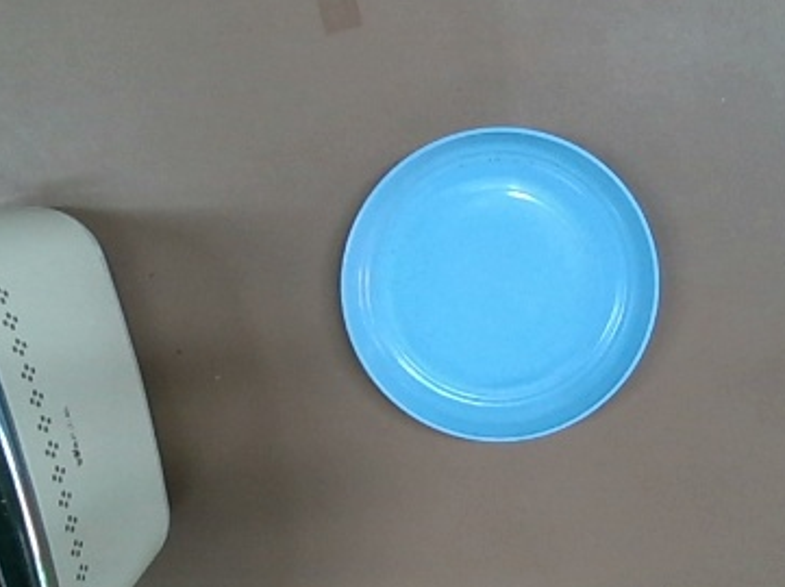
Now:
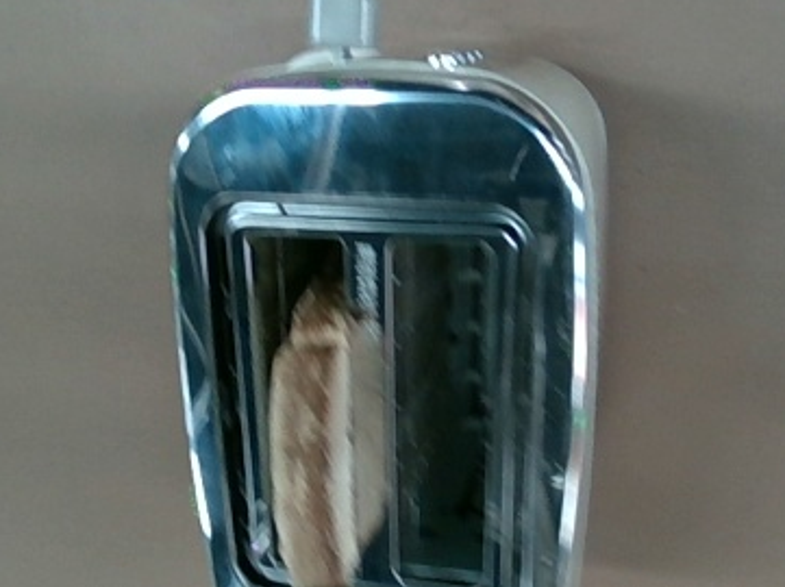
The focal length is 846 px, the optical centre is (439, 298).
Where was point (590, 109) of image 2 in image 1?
[72, 235]
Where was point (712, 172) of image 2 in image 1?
[205, 263]
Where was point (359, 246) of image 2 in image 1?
out of view
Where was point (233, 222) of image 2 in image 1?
out of view
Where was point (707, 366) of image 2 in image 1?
[253, 418]
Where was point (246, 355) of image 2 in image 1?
out of view
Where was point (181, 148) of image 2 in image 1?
out of view
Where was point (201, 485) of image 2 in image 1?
out of view
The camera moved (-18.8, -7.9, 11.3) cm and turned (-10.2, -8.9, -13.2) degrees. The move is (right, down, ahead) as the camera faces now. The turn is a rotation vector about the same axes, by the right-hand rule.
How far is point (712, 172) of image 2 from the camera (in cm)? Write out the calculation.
Same point in image 1: (205, 263)
Lens distortion: small
With the camera's turn undone = (205, 263) rotated by (10.2, 8.9, 13.2) degrees = (368, 76)
Parallax in x = 368 - 712 = -344 px
Pixels from centre = 368 - 439 = -71 px
Depth = (focal length * move right - pixels from centre * move ahead) / parallax = (846 * (-18.8) - (-71) * 11.3) / (-344) = (-15904.8 - (-802.3)) / (-344) = -15102.5 / (-344) = 43.9 cm
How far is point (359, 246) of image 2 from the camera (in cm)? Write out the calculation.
Same point in image 1: out of view, so can't triangulate
Depth: about 28.9 cm
